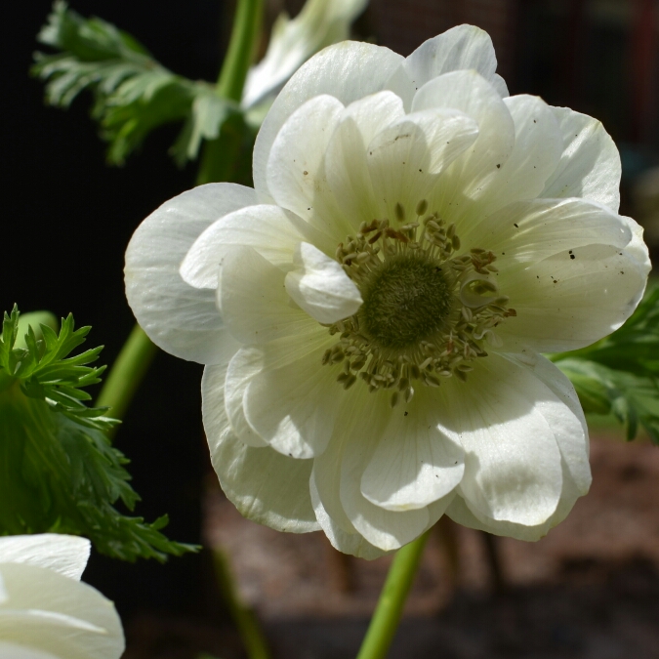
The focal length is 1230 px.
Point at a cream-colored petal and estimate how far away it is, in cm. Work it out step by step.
Pixel: (163, 279)
Edge pixels: (171, 351), (188, 191)
Apparent size = √((188 − 171)² + (351 − 191)²) = 161 px
Actual size ≈ 2.1 cm
Distance from the camera = focal length × actual size ÷ apparent size = 1230 × 2.1 ÷ 161 = 16.0 cm
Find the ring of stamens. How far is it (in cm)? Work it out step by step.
Pixel: (424, 329)
Edge pixels: (392, 405), (441, 220)
Apparent size = √((441 − 392)² + (405 − 220)²) = 191 px
Actual size ≈ 2.8 cm
Distance from the camera = focal length × actual size ÷ apparent size = 1230 × 2.8 ÷ 191 = 18.0 cm
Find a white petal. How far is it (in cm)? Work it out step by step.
Pixel: (568, 460)
Edge pixels: (514, 536), (572, 388)
Apparent size = √((572 − 514)² + (536 − 388)²) = 159 px
Actual size ≈ 2.0 cm
Distance from the camera = focal length × actual size ÷ apparent size = 1230 × 2.0 ÷ 159 = 15.5 cm
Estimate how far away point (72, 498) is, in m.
0.174
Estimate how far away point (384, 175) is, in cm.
16.5
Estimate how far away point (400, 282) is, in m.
0.183
